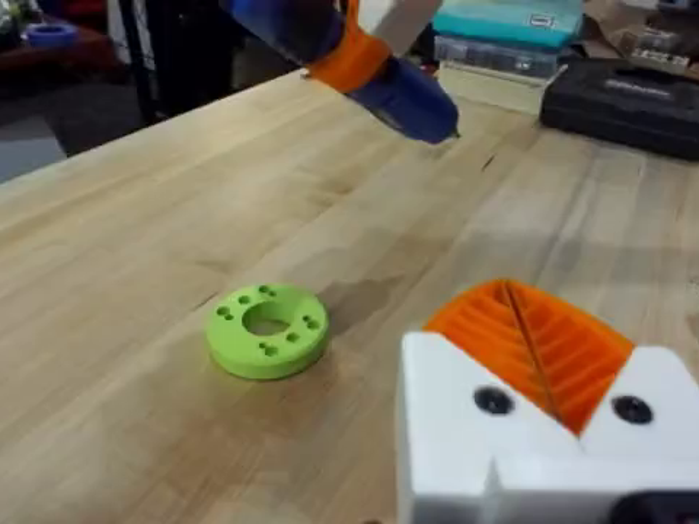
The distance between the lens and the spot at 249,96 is 85.5 centimetres.
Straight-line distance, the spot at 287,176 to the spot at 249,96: 28.9 centimetres.
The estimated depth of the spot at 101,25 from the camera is 275.9 centimetres.
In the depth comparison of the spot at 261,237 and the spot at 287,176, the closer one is the spot at 261,237.
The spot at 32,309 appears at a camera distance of 43.2 centimetres.
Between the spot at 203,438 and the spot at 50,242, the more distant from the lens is the spot at 50,242.
